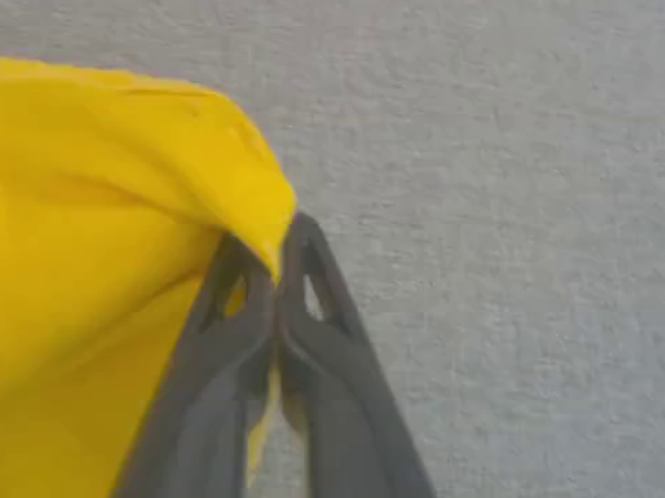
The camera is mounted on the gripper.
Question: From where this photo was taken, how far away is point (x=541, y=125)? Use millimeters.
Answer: Its depth is about 260mm.

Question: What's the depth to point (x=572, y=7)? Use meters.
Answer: About 0.280m from the camera.

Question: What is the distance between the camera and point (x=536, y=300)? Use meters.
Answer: Estimated at 0.241m.

